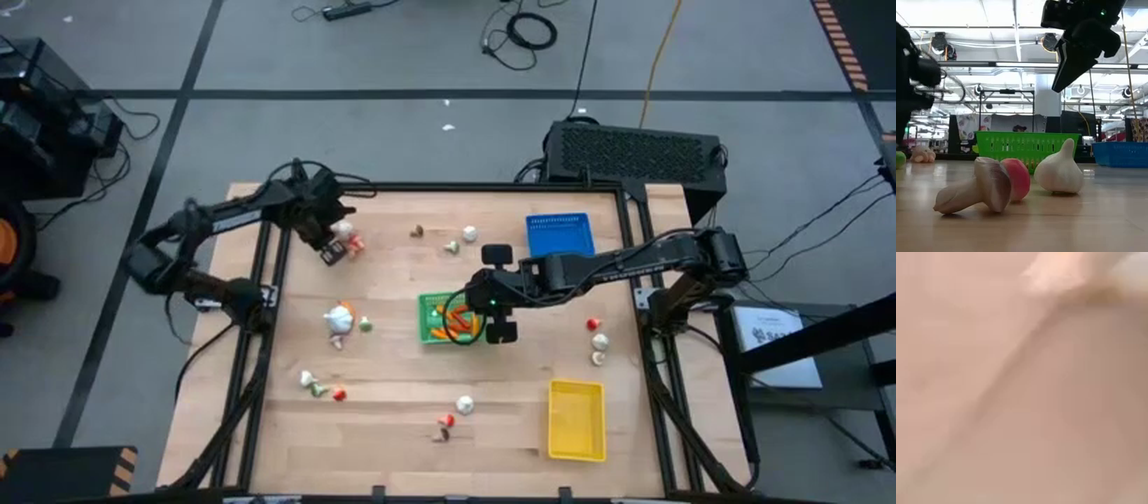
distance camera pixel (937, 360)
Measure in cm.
About 16.4 cm from the camera.
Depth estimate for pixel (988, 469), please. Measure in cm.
Approximately 16.4 cm.
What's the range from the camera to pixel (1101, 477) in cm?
Roughly 15.2 cm.
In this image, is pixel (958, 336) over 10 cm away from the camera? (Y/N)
Y
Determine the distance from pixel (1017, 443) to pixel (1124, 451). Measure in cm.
Around 3.0 cm.
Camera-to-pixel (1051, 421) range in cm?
Looks like 15.5 cm.
